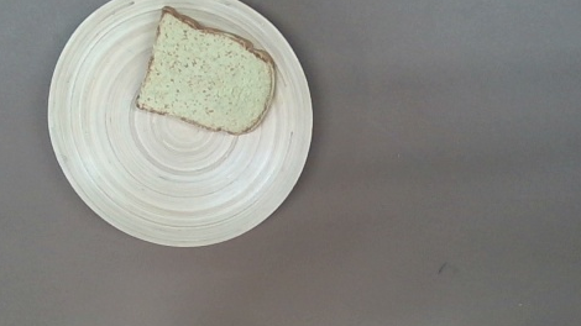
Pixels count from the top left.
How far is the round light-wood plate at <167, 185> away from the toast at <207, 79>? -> Estimated: 0.143 meters.
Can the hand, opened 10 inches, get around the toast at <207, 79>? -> Yes.
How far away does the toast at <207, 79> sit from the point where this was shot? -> Somewhere near 0.538 meters.
